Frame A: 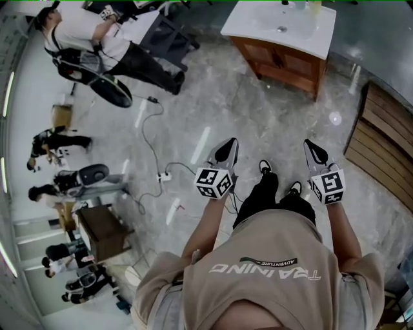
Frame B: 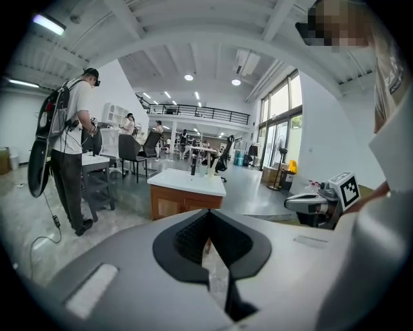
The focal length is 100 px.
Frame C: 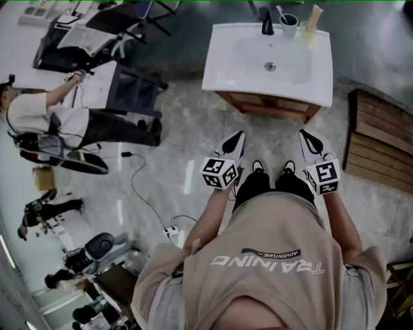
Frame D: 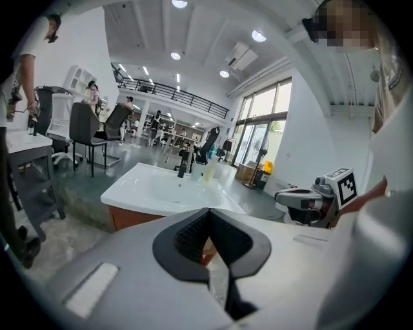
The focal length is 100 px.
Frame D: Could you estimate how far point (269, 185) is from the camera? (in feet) That's 7.9 feet.
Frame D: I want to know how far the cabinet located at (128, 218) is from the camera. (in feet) It's about 0.9 feet away.
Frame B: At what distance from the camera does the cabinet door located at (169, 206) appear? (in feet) Estimated at 2.3 feet.
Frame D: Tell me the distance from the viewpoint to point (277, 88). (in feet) The depth is 9.5 feet.
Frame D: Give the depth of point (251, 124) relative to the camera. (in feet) It's roughly 13.8 feet from the lens.
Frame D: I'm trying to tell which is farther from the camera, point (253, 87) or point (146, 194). point (253, 87)
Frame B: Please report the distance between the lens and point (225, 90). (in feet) 17.9 feet.
